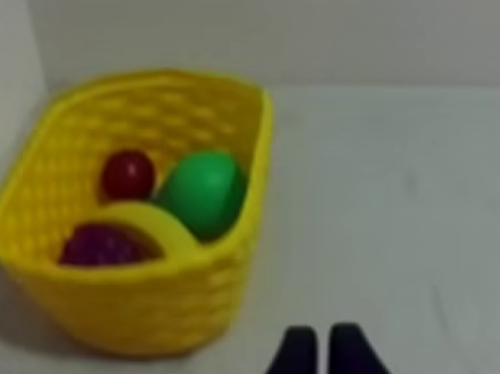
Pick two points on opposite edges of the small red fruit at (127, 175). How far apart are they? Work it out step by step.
Physical span ≈ 4.4 cm
Edge pixels: (102, 175), (154, 175)
Span in the image = 154 − 102 = 52 px
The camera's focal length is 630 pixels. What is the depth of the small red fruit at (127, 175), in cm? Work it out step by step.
Depth = focal length × physical span / span in the image = 630 × 4.4 / 52 = 53.3 cm
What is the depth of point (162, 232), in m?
0.42
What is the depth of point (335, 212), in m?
0.53
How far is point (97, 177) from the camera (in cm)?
51.3
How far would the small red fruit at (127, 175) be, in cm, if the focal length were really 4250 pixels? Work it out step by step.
Depth = focal length × physical span / span in the image = 4250 × 4.4 / 52 = 359.6 cm
